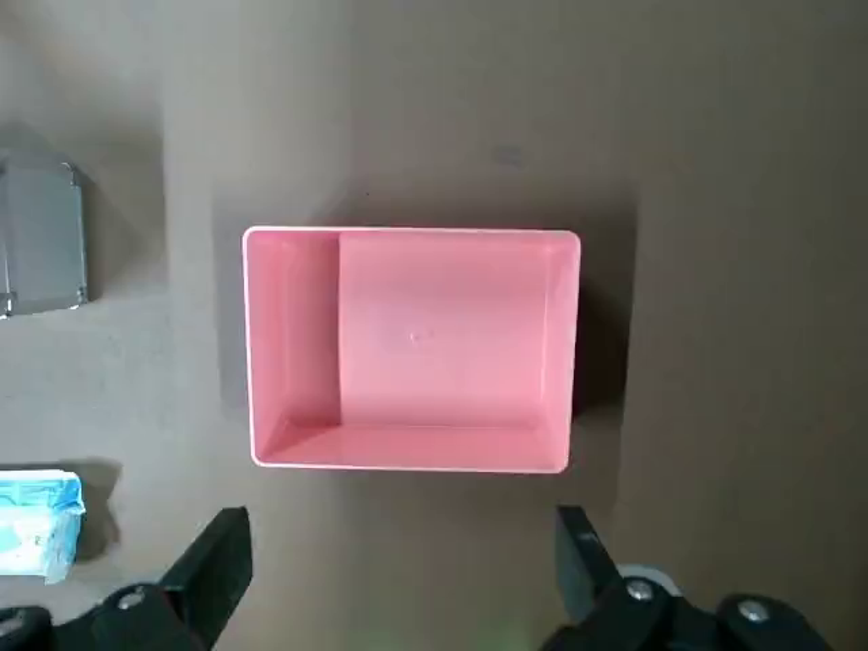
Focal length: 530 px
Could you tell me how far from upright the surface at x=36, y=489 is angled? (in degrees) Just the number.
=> 59
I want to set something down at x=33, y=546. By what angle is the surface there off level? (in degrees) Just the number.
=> 10
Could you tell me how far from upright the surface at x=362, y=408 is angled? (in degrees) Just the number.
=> 89
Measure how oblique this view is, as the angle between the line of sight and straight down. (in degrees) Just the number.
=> 8
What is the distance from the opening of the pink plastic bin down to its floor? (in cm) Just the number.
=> 9.7
